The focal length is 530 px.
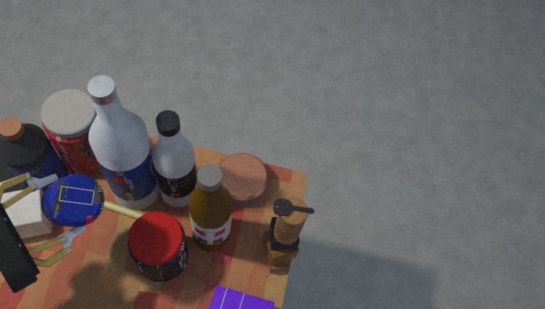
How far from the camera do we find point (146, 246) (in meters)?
0.72

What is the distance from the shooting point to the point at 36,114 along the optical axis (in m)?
1.65

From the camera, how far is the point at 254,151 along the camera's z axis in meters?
1.66

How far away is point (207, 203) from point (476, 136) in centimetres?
132.9

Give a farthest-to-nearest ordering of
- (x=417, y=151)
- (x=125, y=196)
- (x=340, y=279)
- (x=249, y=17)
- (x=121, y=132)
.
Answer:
(x=249, y=17) → (x=417, y=151) → (x=340, y=279) → (x=125, y=196) → (x=121, y=132)

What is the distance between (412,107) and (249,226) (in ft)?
3.61

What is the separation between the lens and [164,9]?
1.88m

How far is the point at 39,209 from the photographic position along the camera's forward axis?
78.2 centimetres

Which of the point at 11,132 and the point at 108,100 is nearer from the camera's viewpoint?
the point at 108,100

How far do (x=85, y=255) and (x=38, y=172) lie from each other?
146mm

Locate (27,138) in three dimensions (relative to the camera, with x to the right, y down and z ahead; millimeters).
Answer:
(-341, -23, 736)

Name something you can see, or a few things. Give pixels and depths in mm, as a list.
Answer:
- jar (158, 246): 725 mm
- bottle (29, 150): 741 mm
- key (288, 208): 670 mm

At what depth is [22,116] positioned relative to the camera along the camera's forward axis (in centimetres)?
163.9

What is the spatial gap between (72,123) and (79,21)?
47.80 inches

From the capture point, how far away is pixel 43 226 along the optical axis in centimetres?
79.4

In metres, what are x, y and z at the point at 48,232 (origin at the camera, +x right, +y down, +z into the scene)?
(-0.347, 0.120, 0.818)

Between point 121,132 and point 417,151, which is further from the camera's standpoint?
point 417,151

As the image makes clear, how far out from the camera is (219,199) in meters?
0.69
